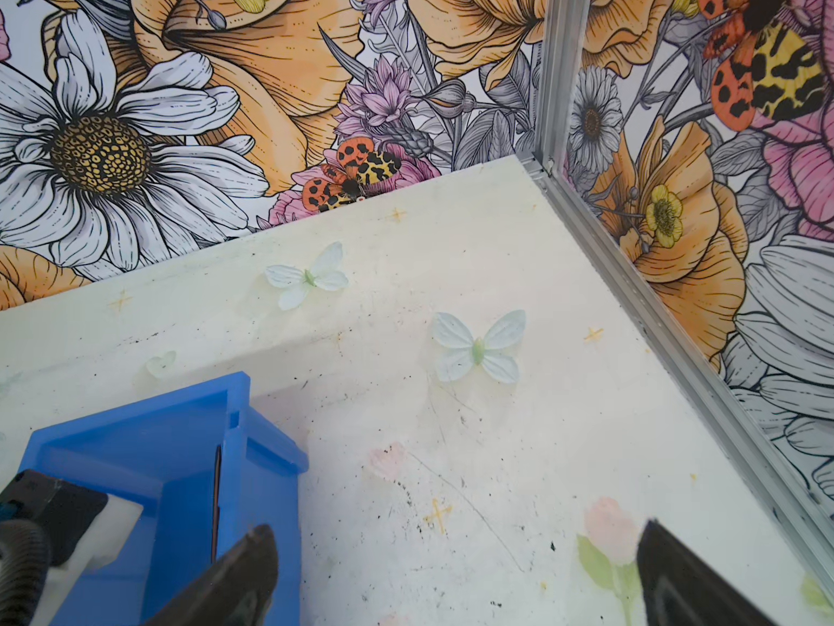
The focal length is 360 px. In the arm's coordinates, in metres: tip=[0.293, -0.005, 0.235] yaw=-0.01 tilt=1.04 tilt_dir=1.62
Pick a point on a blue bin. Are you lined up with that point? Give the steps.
Blue bin: at (139, 450)
Going straight down, the gripper lands at: (482, 566)
Gap right in the image ≈ -0.270 m
Gap up in the image ≈ 0.077 m
Image right, in the arm's axes = (cos(yaw), sin(yaw)) = (cos(-0.01), sin(-0.01)) = (1.000, -0.010)
Image up, in the arm's axes = (-sin(yaw), cos(yaw)) = (0.010, 1.000)
Move = gap right × image right + gap up × image up = -0.270 × (1.000, -0.010) + 0.077 × (0.010, 1.000) = (-0.269, 0.080) m
Goal = tip + move = (0.293, -0.005) + (-0.269, 0.080) = (0.024, 0.075) m
Distance to move = √((-0.269)² + 0.080²) = 0.281 m
Lined up (within 0.02 m)? 0.281 ≥ 0.02, so no
